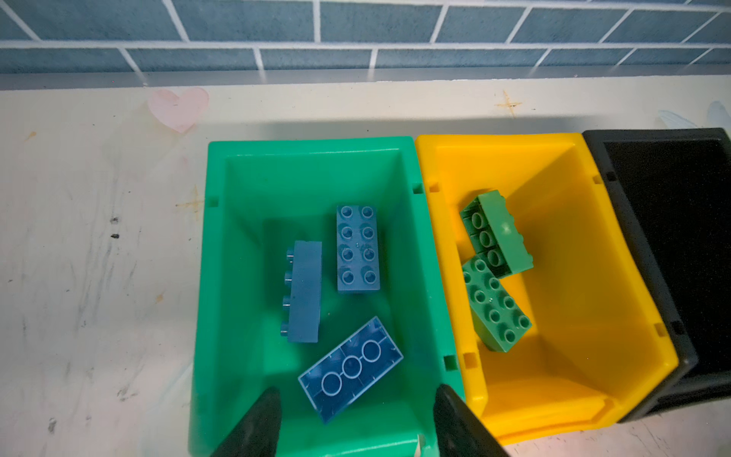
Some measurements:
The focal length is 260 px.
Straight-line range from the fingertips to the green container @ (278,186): 13 cm.
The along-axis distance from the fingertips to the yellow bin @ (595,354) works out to 6 cm.
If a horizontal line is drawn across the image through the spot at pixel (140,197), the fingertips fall below it.
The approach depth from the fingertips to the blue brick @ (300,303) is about 7 cm.
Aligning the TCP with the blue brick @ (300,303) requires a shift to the left.
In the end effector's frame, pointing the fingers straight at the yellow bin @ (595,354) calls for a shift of 16 cm to the right and 5 cm down.
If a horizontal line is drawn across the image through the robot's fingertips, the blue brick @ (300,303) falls above it.
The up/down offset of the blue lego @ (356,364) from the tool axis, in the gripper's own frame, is 5 cm down.
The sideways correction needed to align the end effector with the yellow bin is 16 cm to the right.
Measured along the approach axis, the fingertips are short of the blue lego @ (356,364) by 6 cm.
